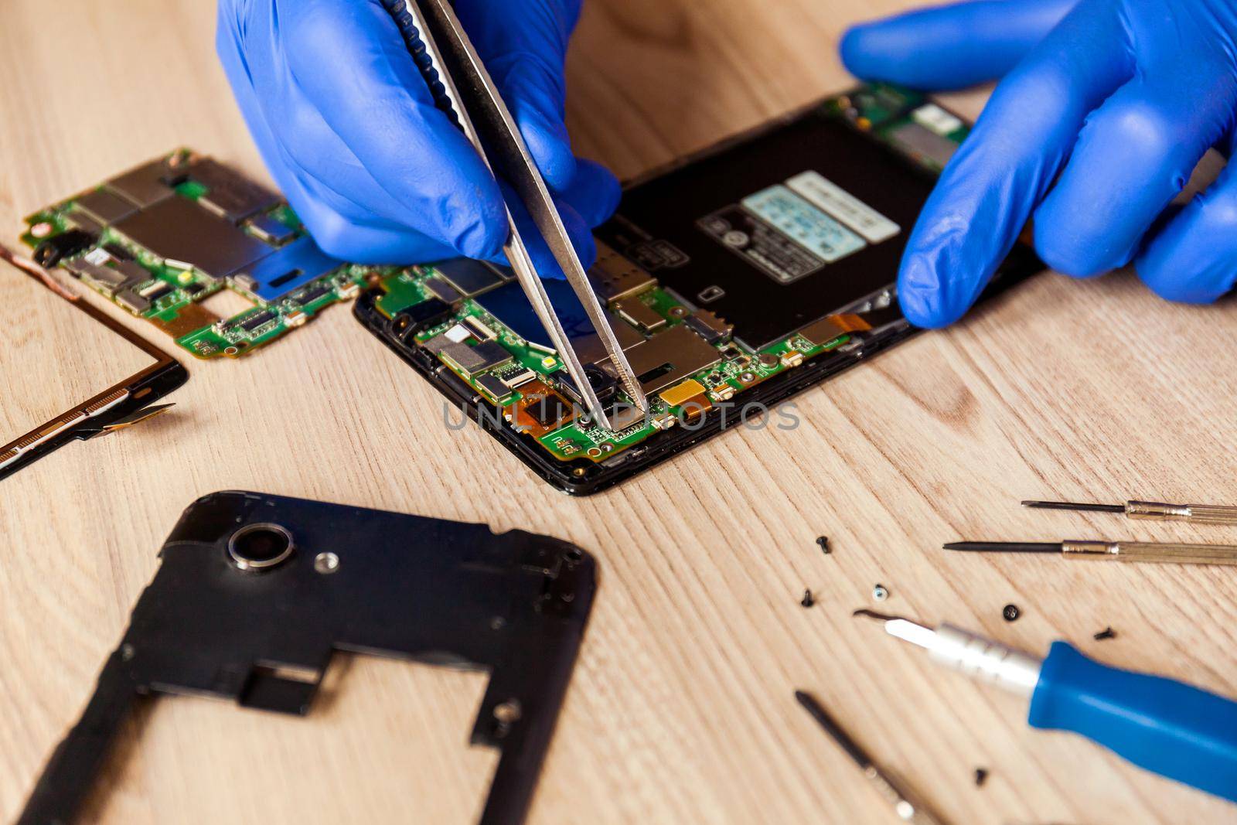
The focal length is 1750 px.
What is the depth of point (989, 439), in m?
0.36
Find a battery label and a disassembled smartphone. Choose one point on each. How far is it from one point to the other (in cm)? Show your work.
Battery label: at (803, 223), depth: about 41.2 cm
Disassembled smartphone: at (696, 292), depth: about 39.1 cm
Gap in the image plane: about 3.2 cm
Depth gap = 41.2 - 39.1 = 2.1 cm
Distance = sqrt(gap in the image plane^2 + depth gap^2) = sqrt(3.2^2 + 2.1^2) = 3.8 cm
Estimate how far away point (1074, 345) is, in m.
0.39
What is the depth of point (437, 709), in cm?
31.7
